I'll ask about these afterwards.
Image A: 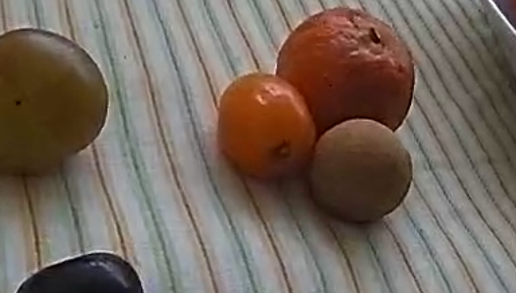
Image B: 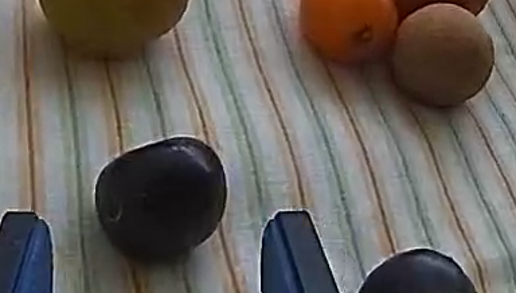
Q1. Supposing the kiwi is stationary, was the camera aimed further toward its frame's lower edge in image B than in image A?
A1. Yes.

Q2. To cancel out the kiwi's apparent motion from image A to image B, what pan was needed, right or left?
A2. Right.

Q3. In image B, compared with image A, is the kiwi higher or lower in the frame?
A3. Higher.

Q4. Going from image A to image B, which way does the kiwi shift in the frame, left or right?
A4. Right.

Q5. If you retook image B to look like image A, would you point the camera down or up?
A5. Up.

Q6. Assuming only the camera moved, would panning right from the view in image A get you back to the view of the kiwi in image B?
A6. No.

